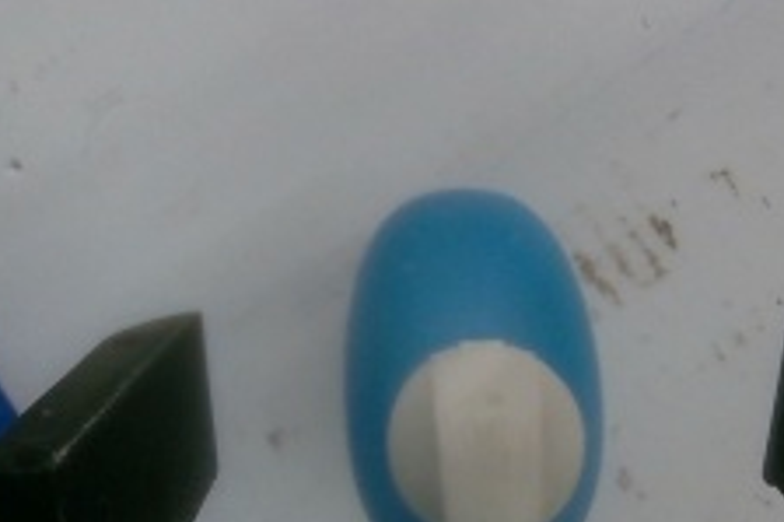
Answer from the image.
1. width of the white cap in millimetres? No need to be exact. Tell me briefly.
Somewhere near 32 millimetres.
